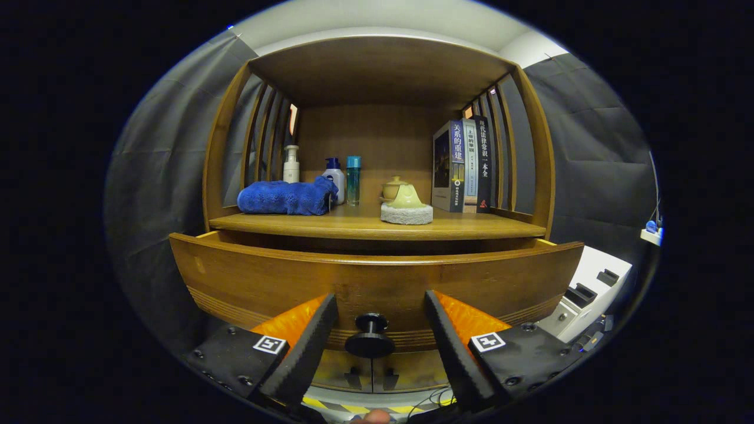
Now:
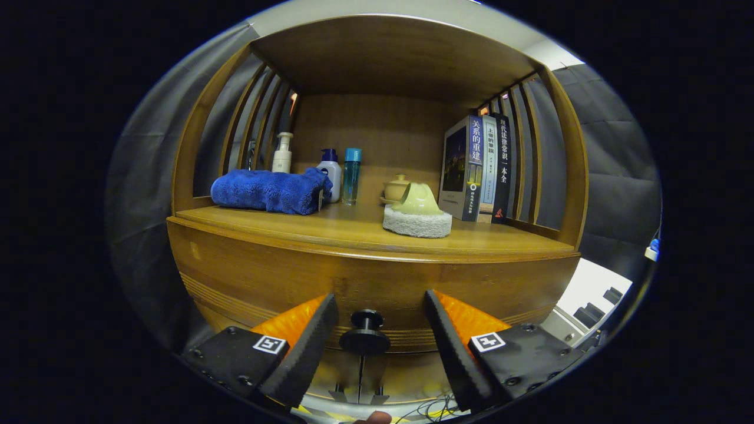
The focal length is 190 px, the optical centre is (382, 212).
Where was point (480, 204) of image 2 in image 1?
[464, 196]
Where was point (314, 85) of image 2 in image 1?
[311, 99]
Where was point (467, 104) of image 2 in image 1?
[452, 107]
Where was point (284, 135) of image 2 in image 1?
[291, 148]
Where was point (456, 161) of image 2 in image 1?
[443, 161]
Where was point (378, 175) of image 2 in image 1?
[376, 178]
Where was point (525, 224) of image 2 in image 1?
[506, 212]
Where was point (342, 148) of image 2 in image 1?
[343, 156]
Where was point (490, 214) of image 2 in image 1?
[475, 205]
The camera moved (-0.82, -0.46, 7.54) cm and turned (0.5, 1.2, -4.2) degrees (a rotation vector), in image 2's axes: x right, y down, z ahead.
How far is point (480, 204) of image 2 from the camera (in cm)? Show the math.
In image 1: (464, 196)
Lens distortion: too large to triangulate
Depth by eye ~ 34.5 cm
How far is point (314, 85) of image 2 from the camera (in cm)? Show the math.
In image 1: (311, 99)
Lens distortion: too large to triangulate
Depth by eye ~ 41.2 cm
